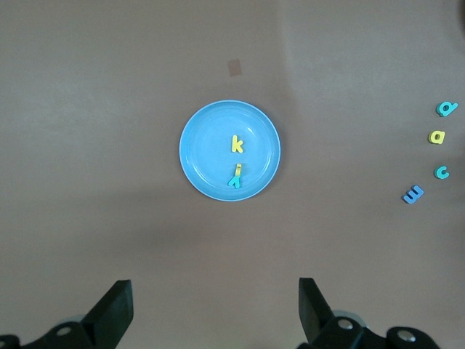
1. You're trying to reach the blue plate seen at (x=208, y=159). Move left or right?
left
2. Along the hand's up/down axis, how far is the blue plate from the gripper's pointing line?
up: 0.063 m
3. Would the gripper still be short of the blue plate after advancing 1 m in the direction it points?
no
